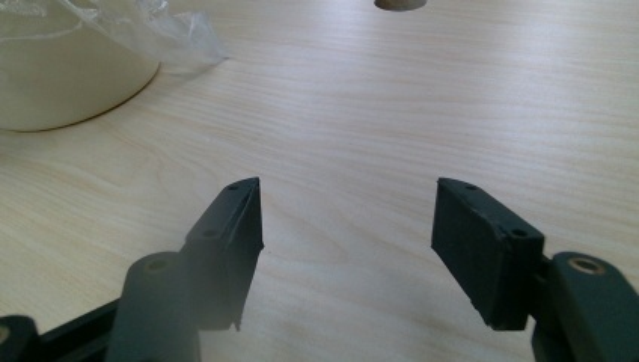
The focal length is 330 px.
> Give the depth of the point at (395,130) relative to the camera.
0.188 m.
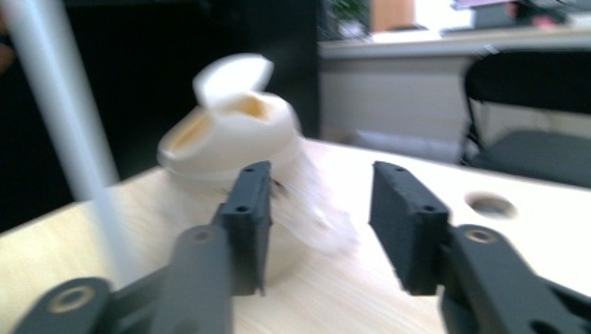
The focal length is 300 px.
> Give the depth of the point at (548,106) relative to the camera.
0.759 m.
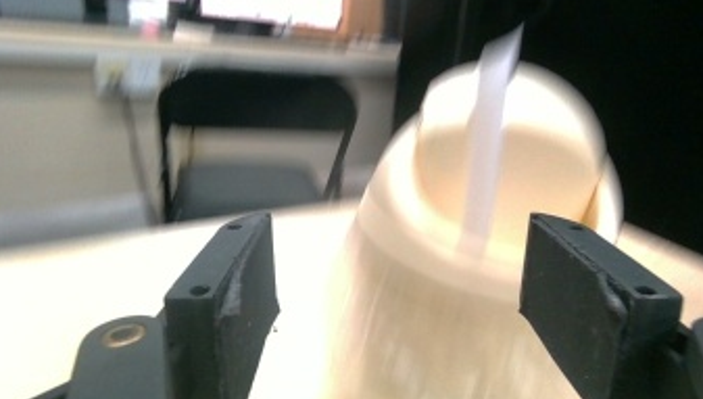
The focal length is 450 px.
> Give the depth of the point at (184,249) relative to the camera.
0.447 m.
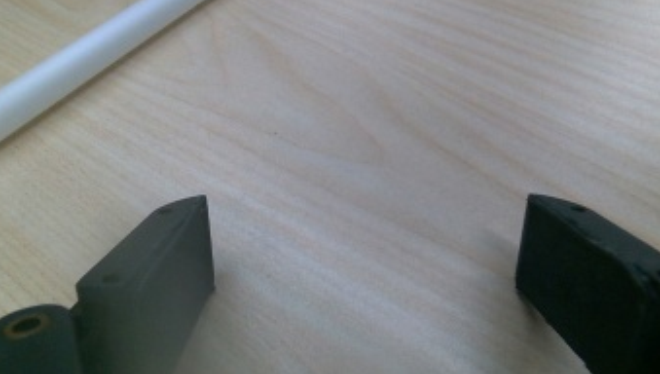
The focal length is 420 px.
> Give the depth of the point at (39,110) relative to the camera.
0.132 m.
